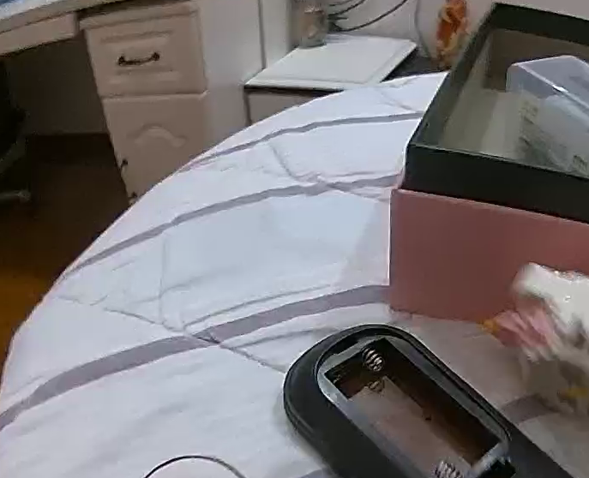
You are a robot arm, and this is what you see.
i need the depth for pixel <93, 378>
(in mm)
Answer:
about 158 millimeters
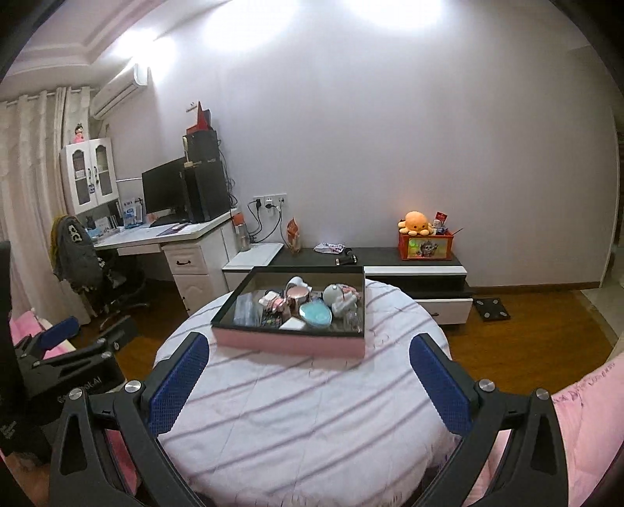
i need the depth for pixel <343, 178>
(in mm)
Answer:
about 1436 millimeters
